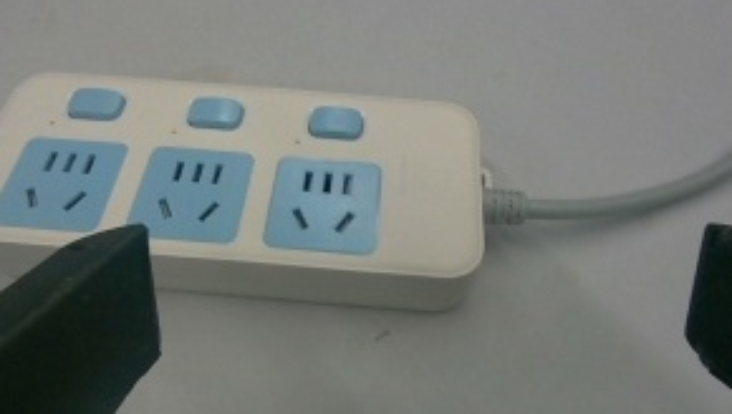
**Question:** What's the depth of the surface at (730, 400) in this frame? Use a full sentence.
**Answer:** From where the picture was taken, the surface at (730, 400) is about 17 centimeters away.

**Question:** Guess how far the surface at (566, 395) is from the lens. Use a full sentence.
**Answer:** The surface at (566, 395) lies at roughly 17 centimeters from the camera.

**Question:** Need depth of the surface at (61, 140) from the camera. Use a full sentence.
**Answer:** The surface at (61, 140) is at a depth of 18 centimeters.

